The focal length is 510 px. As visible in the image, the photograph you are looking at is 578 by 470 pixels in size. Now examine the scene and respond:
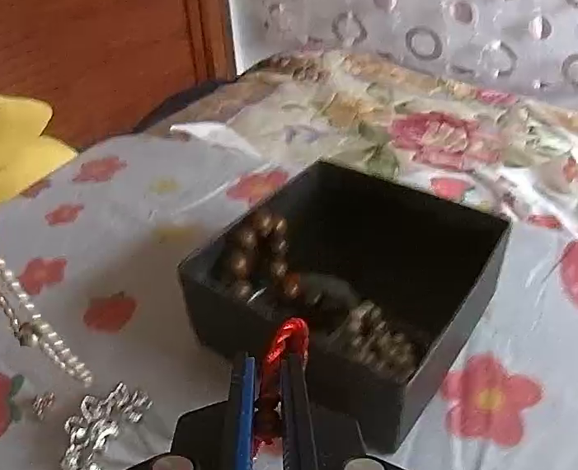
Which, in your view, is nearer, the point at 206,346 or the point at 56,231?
the point at 206,346

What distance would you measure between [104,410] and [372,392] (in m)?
0.13

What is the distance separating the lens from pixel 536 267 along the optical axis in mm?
309

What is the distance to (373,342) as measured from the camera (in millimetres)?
245

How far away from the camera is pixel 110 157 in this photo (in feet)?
1.59

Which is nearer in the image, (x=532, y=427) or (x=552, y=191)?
(x=532, y=427)

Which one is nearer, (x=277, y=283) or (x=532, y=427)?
(x=532, y=427)

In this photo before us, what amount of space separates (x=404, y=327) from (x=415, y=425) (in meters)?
0.05

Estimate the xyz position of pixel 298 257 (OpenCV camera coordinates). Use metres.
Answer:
(0.006, 0.014, 0.315)

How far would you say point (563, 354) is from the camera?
25.0cm

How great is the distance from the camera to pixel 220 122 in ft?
3.54

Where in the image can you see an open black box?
(460, 340)

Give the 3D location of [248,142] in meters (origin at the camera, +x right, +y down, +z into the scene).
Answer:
(-0.081, -0.188, 1.017)

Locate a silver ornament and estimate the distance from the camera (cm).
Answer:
[105, 423], 23.1 cm

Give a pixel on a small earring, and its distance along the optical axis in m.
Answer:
(44, 404), 0.245 m

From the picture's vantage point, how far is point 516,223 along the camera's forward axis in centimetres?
34.7

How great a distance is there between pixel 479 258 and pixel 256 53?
226.8 centimetres

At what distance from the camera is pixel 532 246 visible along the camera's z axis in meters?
0.33

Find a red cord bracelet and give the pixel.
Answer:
(287, 340)

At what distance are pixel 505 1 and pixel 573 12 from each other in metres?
0.27

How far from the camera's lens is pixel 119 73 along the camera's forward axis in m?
1.11
